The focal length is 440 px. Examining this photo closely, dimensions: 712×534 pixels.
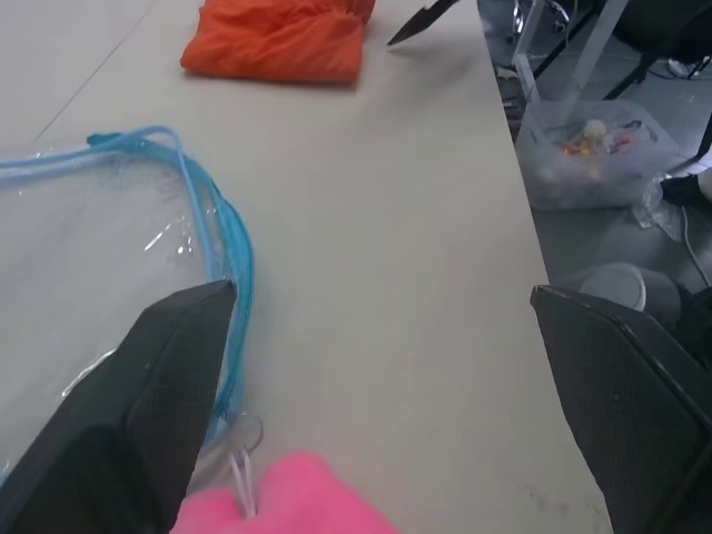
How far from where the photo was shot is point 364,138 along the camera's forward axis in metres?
0.36

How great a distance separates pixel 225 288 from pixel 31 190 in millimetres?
311

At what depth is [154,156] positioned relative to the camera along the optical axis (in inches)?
12.98

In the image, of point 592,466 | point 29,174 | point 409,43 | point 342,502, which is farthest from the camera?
point 409,43

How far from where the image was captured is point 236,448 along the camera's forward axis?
0.20 metres

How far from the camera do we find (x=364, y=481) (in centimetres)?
19.3

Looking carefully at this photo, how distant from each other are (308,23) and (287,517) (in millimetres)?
422

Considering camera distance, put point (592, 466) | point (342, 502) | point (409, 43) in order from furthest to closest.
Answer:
point (409, 43) → point (342, 502) → point (592, 466)

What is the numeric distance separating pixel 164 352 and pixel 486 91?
40.6cm

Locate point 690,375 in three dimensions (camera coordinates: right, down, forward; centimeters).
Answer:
(4.8, 1.5, 6.2)

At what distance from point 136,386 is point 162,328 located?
0.043 ft

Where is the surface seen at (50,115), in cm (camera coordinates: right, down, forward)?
(-27.2, -13.7, 38.5)

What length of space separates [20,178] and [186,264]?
0.17 meters

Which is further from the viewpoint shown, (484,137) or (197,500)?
(484,137)

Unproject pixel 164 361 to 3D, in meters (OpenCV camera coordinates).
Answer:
(-0.028, 0.014, 0.065)

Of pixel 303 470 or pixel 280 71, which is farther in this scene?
pixel 280 71

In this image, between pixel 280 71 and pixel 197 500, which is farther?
pixel 280 71

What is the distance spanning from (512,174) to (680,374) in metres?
0.29

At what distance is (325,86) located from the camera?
404mm

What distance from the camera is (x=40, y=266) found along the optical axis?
273 millimetres

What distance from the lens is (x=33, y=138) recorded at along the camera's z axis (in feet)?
1.18

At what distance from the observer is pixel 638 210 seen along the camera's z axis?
3.831 feet

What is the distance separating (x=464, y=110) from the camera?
38.2cm
